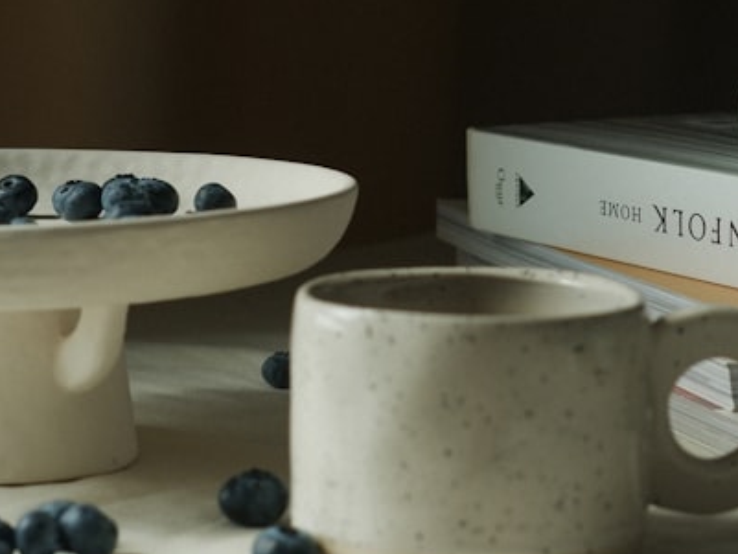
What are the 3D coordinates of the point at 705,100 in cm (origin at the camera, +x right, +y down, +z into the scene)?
(28, -15, 169)

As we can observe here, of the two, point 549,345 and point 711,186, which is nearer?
point 549,345

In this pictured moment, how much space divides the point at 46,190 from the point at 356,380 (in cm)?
32

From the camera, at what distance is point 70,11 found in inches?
54.3

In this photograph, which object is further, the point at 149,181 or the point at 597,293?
the point at 149,181

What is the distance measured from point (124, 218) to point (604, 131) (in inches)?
14.5

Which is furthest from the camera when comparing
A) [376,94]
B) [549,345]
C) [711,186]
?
[376,94]

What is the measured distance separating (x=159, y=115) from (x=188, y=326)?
390mm

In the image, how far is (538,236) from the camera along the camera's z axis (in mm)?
997

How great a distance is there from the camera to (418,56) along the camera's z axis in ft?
5.48

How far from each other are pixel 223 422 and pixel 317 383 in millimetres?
247

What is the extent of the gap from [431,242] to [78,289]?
0.69m

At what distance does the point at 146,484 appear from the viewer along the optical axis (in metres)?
0.76

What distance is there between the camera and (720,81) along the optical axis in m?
1.69

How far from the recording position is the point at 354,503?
62 cm

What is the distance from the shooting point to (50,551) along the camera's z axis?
2.14ft

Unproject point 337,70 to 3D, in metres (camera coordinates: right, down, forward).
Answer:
(-0.02, -0.16, 1.58)

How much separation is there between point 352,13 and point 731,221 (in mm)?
764

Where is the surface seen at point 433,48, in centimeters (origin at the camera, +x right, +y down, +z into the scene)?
(5, -19, 169)

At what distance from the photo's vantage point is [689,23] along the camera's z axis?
66.6 inches

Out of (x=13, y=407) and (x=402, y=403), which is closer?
(x=402, y=403)

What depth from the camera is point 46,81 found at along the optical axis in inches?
53.9

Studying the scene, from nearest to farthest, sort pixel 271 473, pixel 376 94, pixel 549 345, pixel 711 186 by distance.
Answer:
pixel 549 345, pixel 271 473, pixel 711 186, pixel 376 94
